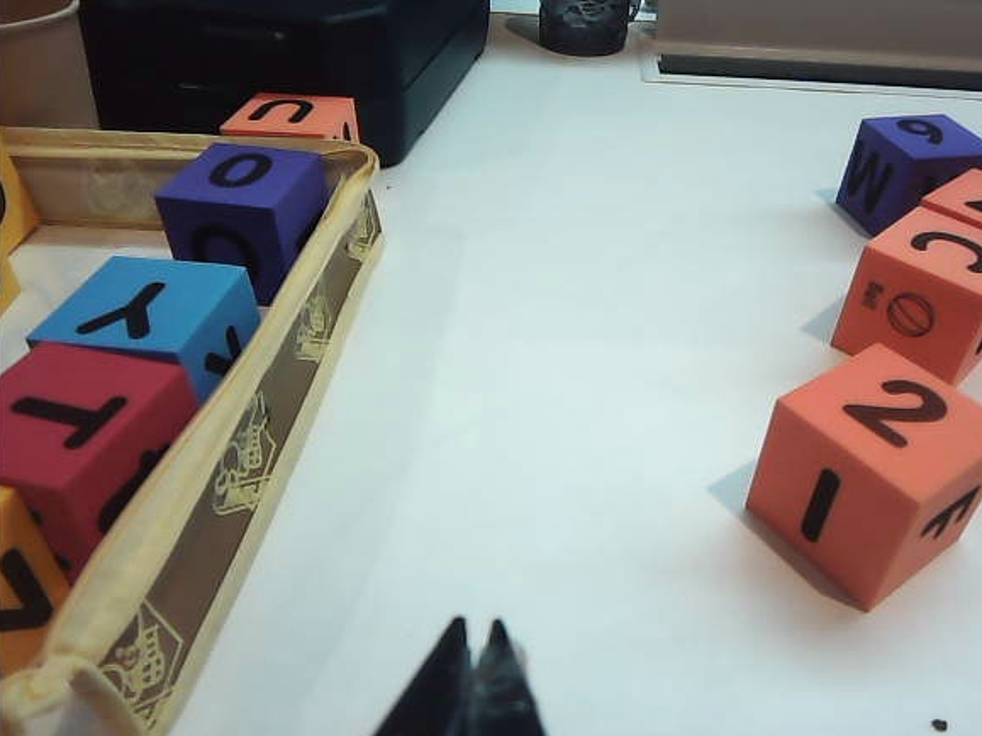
### right of the claw: the orange block at pixel x=881, y=458?
yes

### Approach-axis distance from fingertips to the orange block at pixel x=881, y=458, please.
I'd say 10.8 centimeters.

